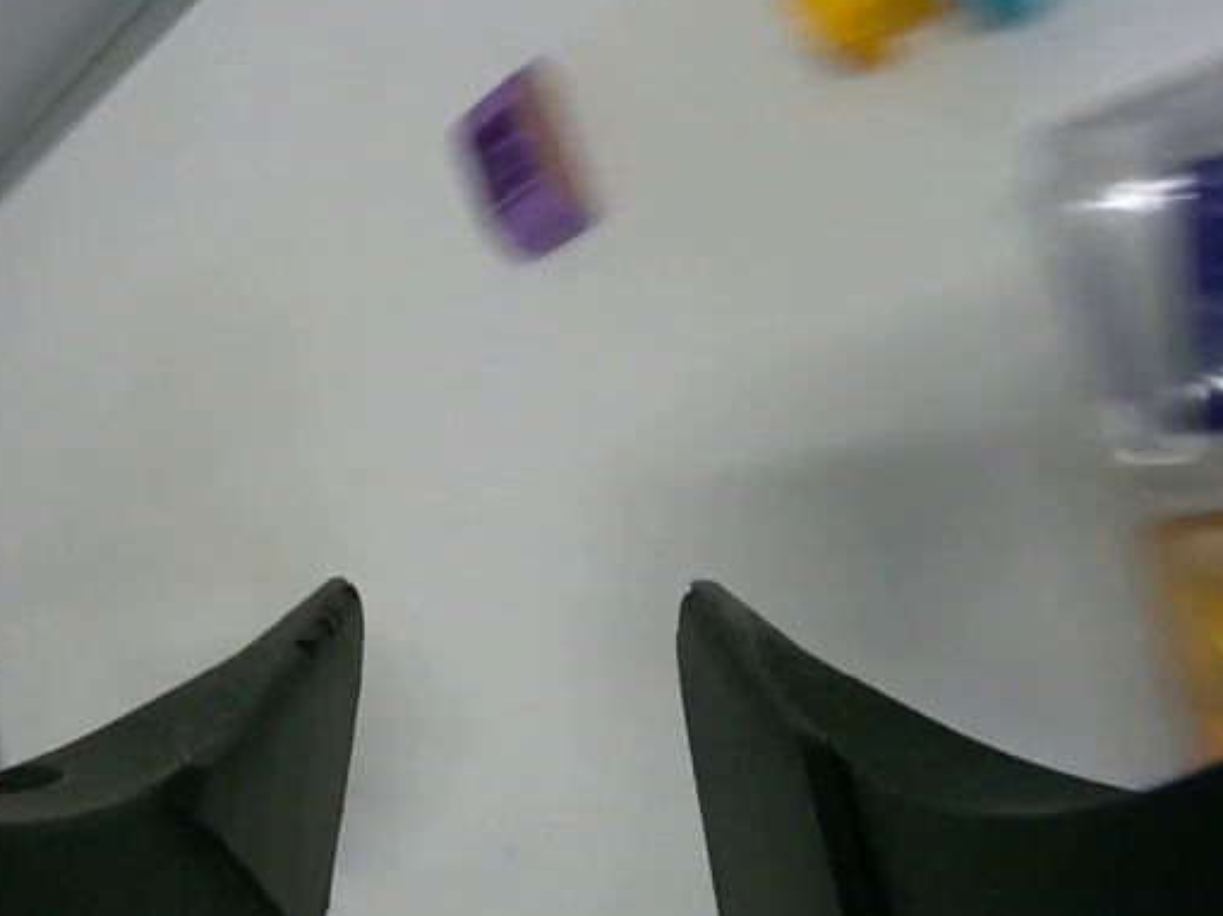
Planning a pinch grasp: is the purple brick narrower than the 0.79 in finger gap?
No.
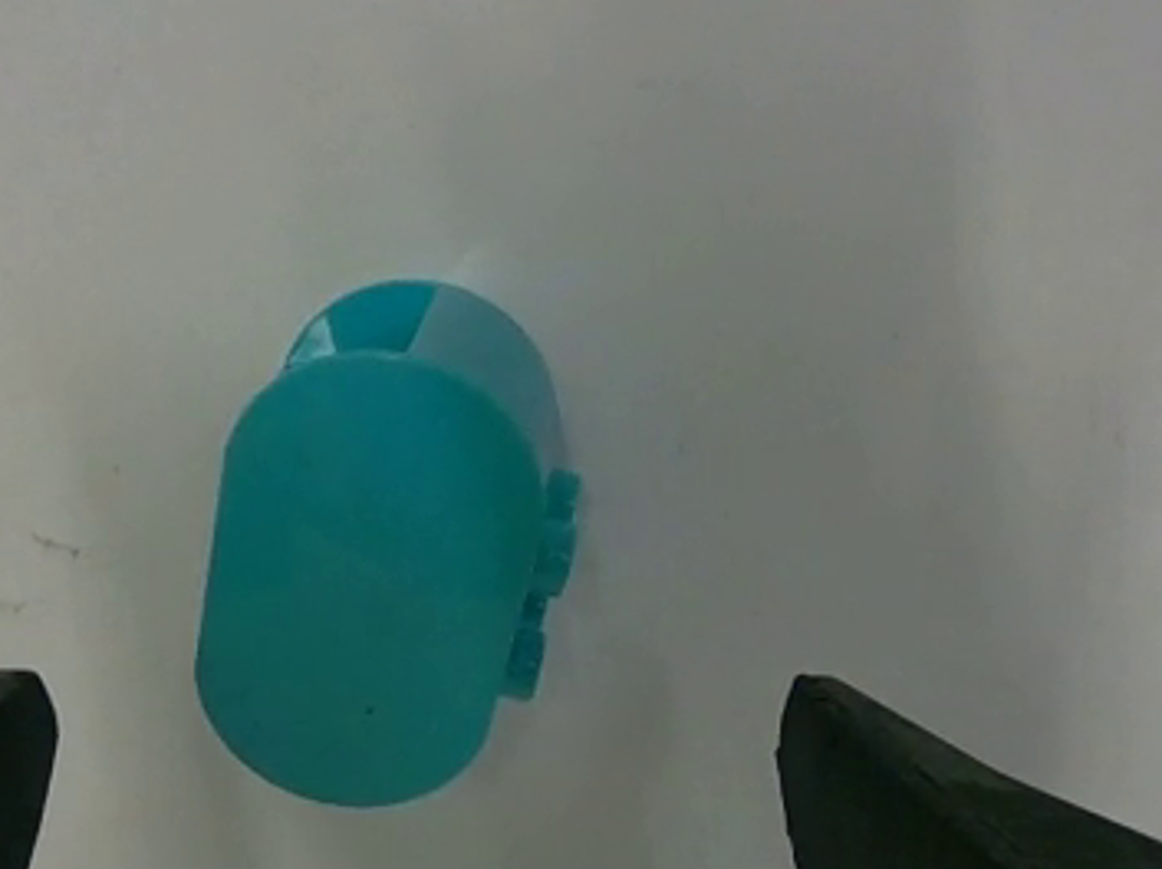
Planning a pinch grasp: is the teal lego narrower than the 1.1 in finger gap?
No.
